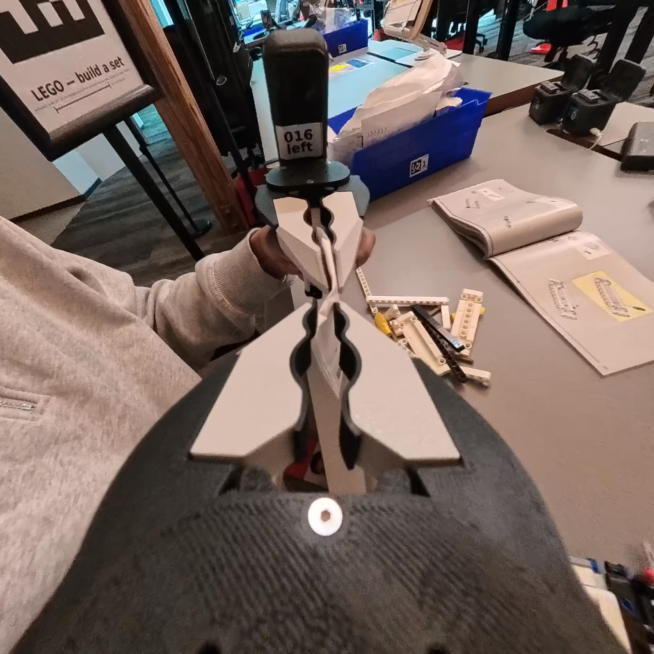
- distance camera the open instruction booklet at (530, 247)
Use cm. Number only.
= 36.4
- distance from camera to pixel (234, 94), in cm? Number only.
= 171.7
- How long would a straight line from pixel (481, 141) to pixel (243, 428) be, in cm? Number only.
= 77.2
